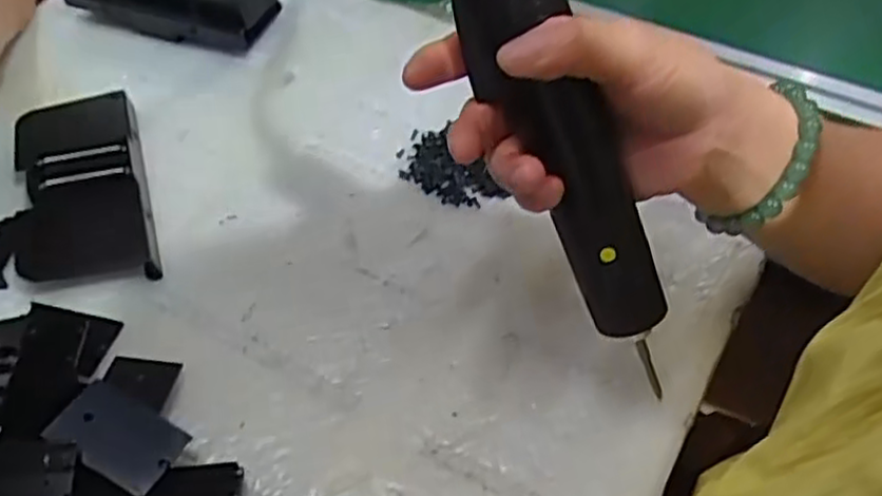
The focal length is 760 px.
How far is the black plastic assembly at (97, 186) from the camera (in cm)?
46.5
